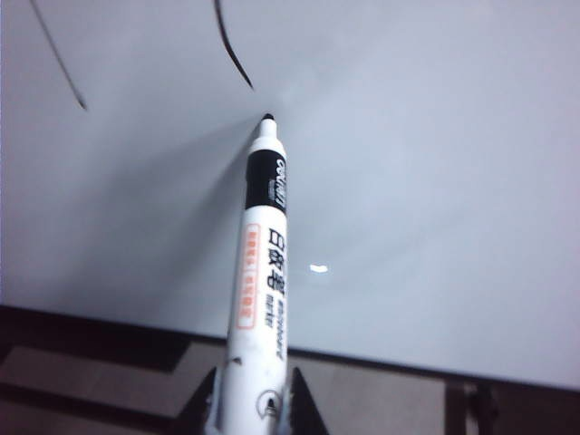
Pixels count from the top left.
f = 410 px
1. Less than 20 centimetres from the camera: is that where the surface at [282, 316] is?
Yep.
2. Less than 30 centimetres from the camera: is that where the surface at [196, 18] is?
Yep.
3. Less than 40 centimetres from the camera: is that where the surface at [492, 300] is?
Yep.
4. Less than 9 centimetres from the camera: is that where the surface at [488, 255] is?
Nope.
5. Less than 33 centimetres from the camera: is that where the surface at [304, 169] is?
Yep.
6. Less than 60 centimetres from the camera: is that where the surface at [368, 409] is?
Nope.
